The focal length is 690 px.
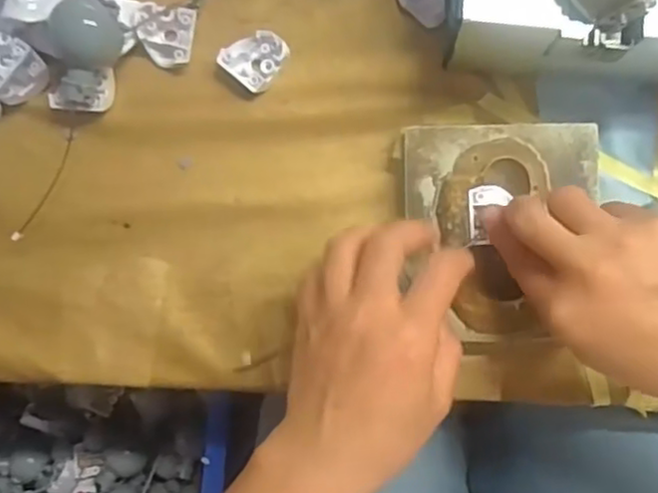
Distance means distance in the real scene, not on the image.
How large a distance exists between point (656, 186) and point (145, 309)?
0.979 feet

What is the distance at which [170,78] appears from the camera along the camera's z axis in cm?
40.4

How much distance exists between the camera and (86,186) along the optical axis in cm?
39.9

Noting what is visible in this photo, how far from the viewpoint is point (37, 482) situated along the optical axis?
2.062 feet

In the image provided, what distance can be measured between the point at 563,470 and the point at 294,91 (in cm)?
28.6

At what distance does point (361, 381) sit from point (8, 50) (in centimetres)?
26.5

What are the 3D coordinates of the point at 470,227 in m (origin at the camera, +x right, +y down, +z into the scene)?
(0.074, -0.010, 0.356)

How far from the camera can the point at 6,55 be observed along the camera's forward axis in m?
0.39

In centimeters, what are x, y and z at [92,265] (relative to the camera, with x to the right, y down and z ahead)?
(-13.5, 1.1, 40.5)

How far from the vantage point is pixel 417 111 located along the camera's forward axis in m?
0.39

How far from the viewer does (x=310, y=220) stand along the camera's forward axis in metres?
0.40

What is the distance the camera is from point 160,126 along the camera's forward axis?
40.1 centimetres

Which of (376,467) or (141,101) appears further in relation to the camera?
(141,101)

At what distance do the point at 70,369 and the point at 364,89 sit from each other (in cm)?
23.2

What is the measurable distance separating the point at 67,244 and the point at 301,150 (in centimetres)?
14.3

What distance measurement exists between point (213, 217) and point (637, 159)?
24.2 centimetres

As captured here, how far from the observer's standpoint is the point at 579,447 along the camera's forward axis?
41.9 centimetres

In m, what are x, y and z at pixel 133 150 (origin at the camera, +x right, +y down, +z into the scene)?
(-0.110, -0.054, 0.400)

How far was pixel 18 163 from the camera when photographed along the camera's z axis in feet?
1.32
